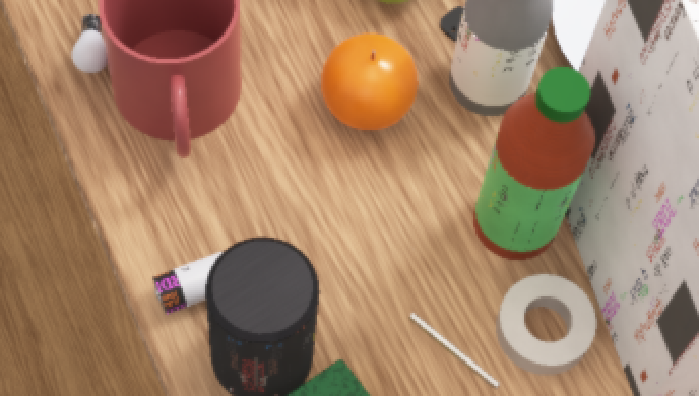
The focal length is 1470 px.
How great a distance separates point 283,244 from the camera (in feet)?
2.82

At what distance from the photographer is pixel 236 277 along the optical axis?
33.47 inches

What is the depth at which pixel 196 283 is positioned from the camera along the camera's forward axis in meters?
0.95

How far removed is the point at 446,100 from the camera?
41.31 inches

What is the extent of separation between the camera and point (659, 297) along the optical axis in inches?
34.41

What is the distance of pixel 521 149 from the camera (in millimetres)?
880

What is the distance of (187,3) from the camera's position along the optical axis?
3.359 ft

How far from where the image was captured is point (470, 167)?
1027mm
